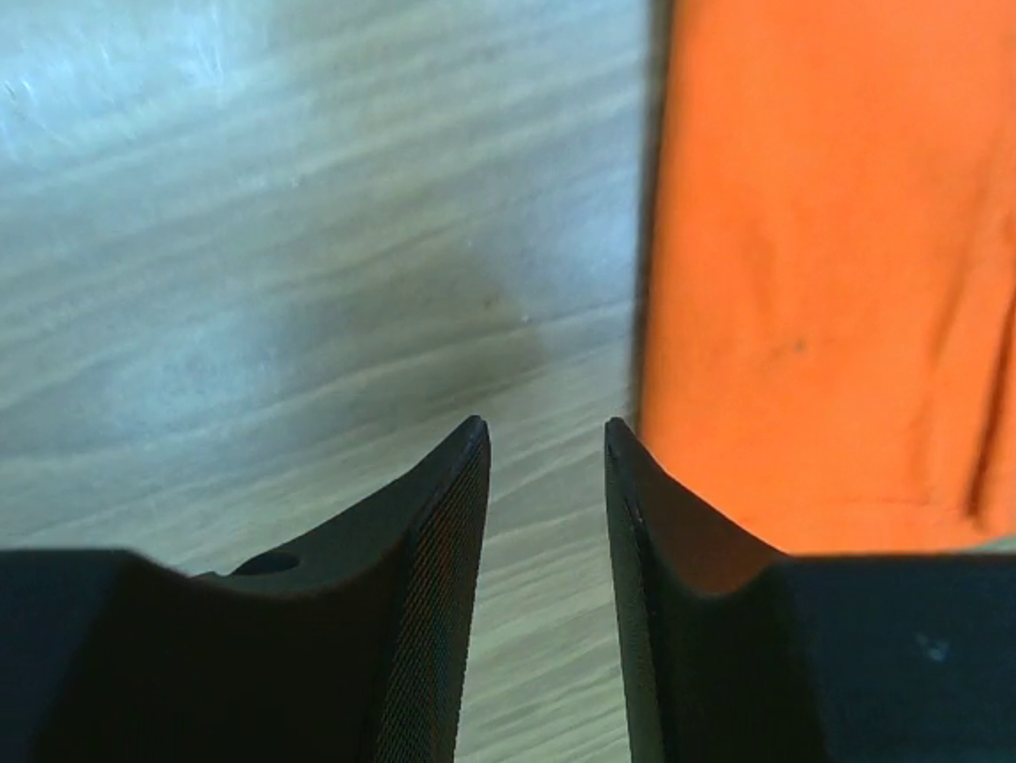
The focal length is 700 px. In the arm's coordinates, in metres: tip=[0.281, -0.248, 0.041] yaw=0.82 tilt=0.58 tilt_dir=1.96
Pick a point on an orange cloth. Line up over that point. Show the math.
Orange cloth: pixel (892, 327)
Spot straight below the gripper: (517, 384)
Offset right in the image: about 0.108 m
Offset up in the image: about 0.006 m
Image right, in the arm's axes = (cos(yaw), sin(yaw)) = (cos(0.82), sin(0.82)) = (0.682, 0.731)
Image up, in the arm's axes = (-sin(yaw), cos(yaw)) = (-0.731, 0.682)
Move = offset right * image right + offset up * image up = 0.108 * (0.682, 0.731) + 0.006 * (-0.731, 0.682) = (0.069, 0.083) m
New position = tip + move = (0.281, -0.248) + (0.069, 0.083) = (0.350, -0.165) m
Distance to move = sqrt(0.069^2 + 0.083^2) = 0.108 m
Already lined up (within 0.02 m)? 0.108 >= 0.02, so no
